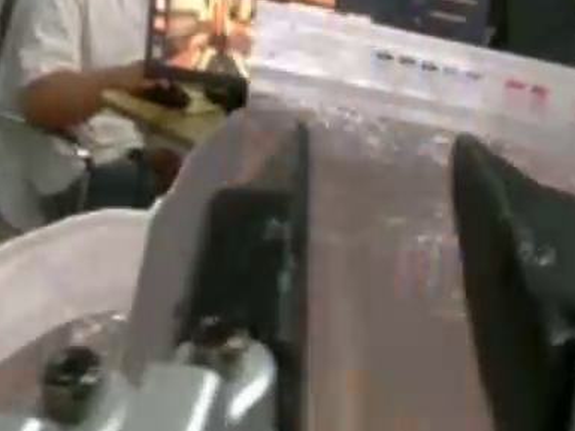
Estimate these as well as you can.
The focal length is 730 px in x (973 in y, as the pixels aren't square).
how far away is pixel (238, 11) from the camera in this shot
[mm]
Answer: about 1292 millimetres
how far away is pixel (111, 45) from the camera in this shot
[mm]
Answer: about 1840 millimetres
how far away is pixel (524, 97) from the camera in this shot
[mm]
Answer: about 283 millimetres
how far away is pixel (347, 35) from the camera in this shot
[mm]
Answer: about 307 millimetres
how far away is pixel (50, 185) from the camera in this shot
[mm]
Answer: about 1827 millimetres
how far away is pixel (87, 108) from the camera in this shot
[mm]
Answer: about 1687 millimetres
